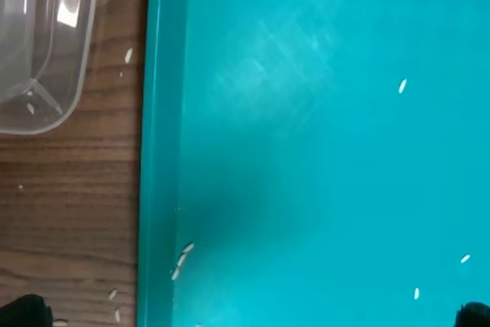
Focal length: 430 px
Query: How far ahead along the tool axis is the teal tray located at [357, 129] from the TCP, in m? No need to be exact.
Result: Close to 0.13 m.
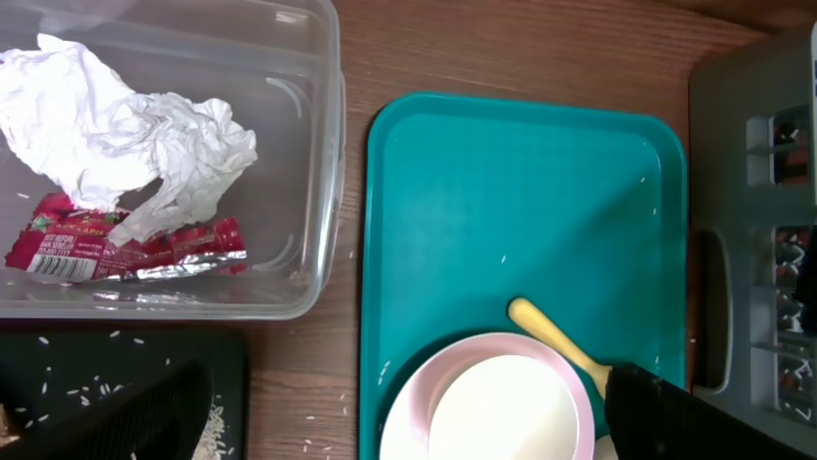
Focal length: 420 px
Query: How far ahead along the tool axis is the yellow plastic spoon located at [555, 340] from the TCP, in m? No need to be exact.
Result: Close to 0.21 m.
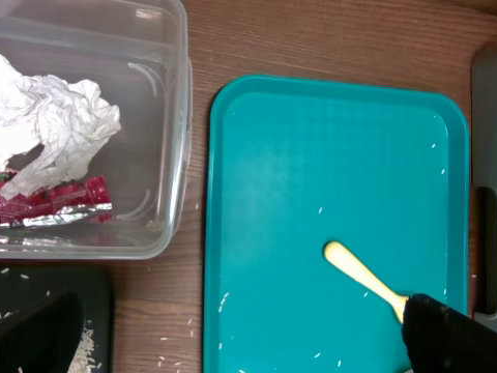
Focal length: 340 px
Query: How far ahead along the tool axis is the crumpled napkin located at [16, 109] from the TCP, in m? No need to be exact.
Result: Close to 0.20 m.
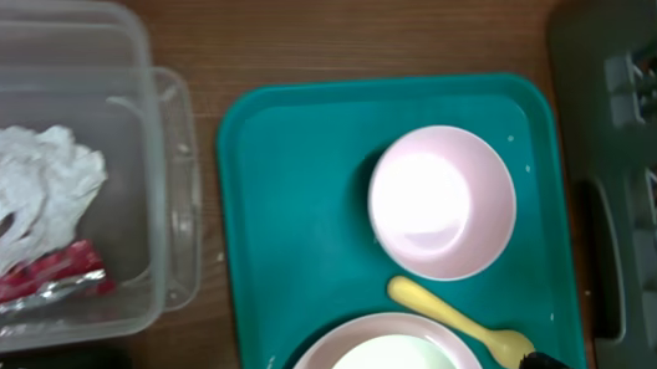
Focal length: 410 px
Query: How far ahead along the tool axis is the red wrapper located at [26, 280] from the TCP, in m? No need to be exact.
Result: Close to 0.15 m.
